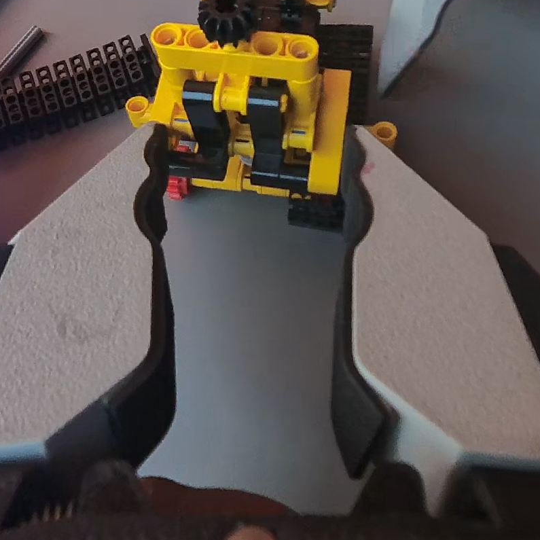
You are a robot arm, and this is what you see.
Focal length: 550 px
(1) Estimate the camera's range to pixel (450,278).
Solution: I'd say 3.5 inches.
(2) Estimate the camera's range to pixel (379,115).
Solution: I'd say 7.6 inches.
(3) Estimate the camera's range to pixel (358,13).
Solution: I'd say 8.1 inches.
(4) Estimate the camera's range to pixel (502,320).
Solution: I'd say 3.2 inches.
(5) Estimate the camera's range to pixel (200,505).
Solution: I'd say 6.4 inches.
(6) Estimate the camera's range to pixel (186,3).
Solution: I'd say 8.2 inches.
